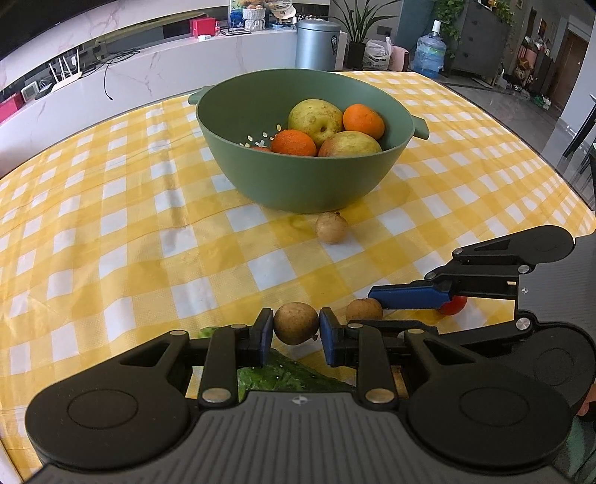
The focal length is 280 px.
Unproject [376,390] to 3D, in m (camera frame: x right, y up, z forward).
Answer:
(0.019, -0.036, 0.061)

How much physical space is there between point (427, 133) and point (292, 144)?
0.394ft

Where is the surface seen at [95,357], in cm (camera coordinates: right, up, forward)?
(-14.4, -7.7, 14.6)

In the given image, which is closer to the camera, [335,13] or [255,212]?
[255,212]

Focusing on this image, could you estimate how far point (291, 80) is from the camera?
276 mm

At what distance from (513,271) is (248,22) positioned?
5.986 feet

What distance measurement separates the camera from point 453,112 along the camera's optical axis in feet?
1.453

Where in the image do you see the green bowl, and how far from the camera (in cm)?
(298,179), 17.9 cm

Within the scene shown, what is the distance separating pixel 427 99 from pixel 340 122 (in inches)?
13.59

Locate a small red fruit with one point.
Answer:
(453,304)

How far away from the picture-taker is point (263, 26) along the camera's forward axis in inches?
50.99

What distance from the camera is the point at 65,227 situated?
0.211 m

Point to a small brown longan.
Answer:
[296, 323]

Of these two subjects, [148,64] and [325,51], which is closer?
[148,64]

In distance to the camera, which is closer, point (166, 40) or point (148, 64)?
point (148, 64)

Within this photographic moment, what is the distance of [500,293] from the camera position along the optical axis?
125 mm

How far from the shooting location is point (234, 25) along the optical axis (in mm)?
1265

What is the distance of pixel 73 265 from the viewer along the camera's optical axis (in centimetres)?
18.7

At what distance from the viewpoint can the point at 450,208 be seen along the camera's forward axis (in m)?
0.262

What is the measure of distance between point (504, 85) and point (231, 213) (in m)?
4.155
